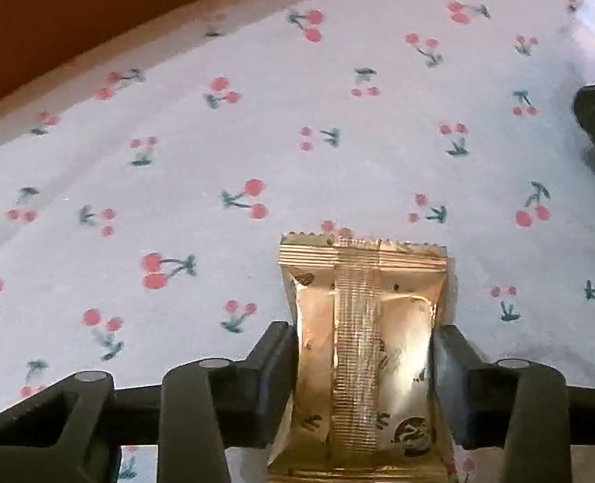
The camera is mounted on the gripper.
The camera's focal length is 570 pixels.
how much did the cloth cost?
i can't tell what it cost from a photo.
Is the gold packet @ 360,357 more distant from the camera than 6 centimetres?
yes
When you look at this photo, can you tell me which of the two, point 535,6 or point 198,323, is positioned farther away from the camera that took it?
point 535,6
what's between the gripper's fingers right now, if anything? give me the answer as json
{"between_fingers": "shiny gold packet"}
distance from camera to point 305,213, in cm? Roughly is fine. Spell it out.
nineteen centimetres
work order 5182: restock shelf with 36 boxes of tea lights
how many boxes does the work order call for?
36 boxes
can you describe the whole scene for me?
a shiny gold packet with crimped ends sits between two black gripper fingers. under it is a pale cloth printed with little red cherries and green leaves. there's a brown area in the top left corner and part of something dark at the right edge.
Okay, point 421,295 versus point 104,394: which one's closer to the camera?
point 104,394
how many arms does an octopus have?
eight arms
